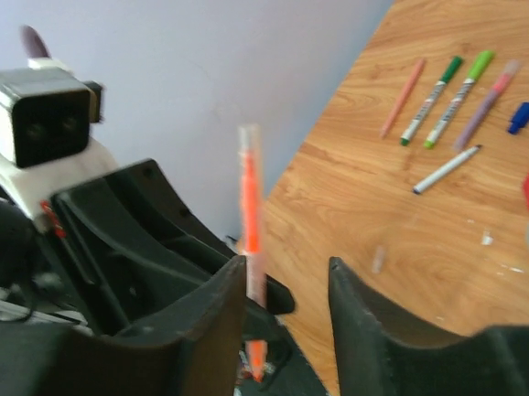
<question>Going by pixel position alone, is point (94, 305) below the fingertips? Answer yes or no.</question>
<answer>Yes</answer>
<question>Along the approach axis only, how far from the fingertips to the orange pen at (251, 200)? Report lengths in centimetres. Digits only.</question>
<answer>2</answer>
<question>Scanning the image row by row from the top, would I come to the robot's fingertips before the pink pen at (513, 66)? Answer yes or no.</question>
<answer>No</answer>
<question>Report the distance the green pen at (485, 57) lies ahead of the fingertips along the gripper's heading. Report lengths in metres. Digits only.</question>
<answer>0.35</answer>
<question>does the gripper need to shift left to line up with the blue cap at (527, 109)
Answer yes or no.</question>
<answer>No</answer>
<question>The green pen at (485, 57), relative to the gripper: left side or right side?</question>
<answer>right</answer>
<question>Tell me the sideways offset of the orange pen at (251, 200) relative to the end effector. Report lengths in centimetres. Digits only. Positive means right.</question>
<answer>-1</answer>
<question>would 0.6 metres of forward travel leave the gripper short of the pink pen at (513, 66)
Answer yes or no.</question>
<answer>No</answer>
